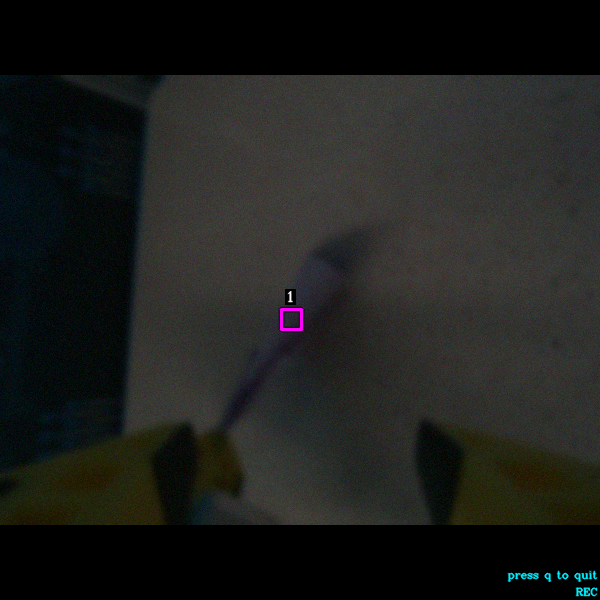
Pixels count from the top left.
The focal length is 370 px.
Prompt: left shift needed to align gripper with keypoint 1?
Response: yes

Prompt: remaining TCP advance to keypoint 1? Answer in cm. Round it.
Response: 20

